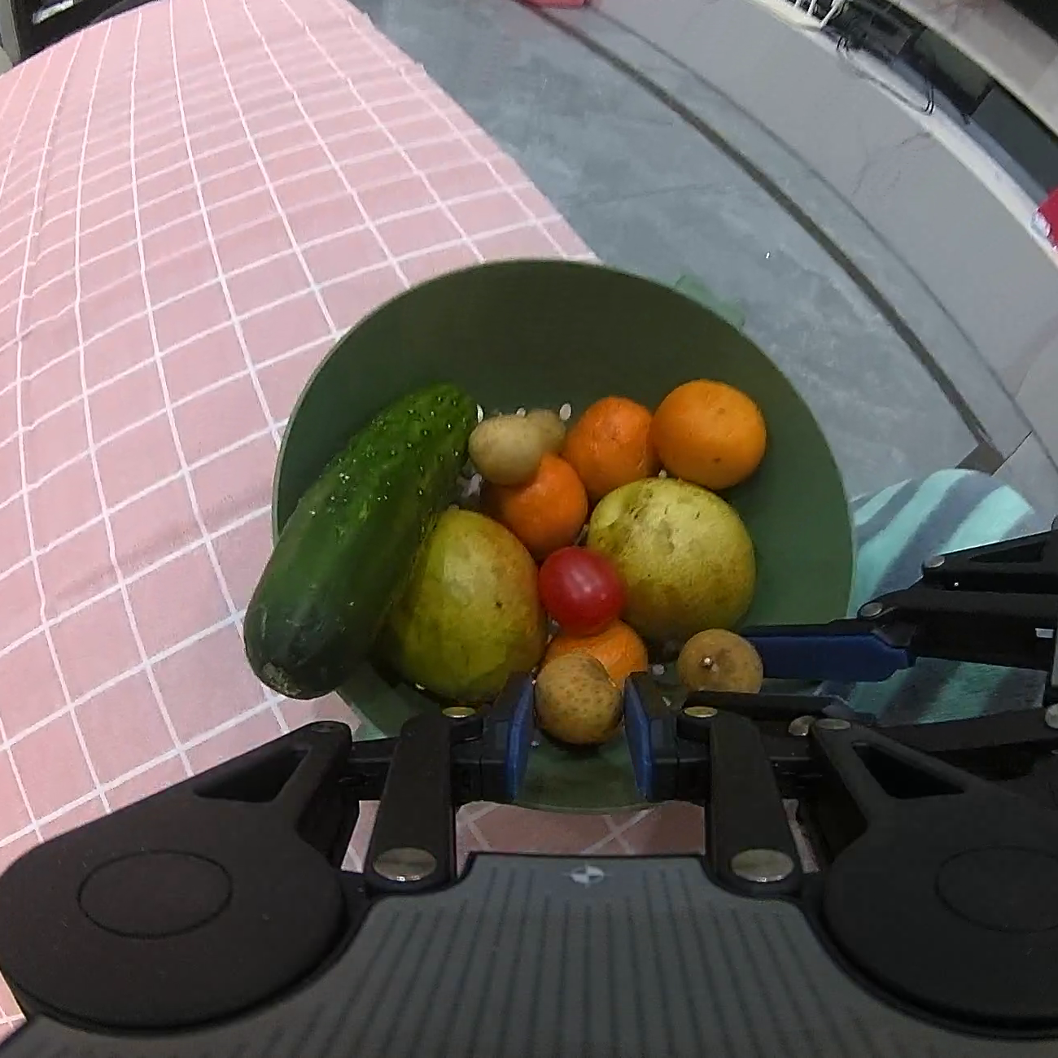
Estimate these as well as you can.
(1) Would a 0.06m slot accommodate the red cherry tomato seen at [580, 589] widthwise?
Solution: Yes.
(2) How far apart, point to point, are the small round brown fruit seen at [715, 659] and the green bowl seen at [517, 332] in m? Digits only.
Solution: 0.150
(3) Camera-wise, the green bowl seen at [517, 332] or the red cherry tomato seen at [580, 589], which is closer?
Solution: red cherry tomato
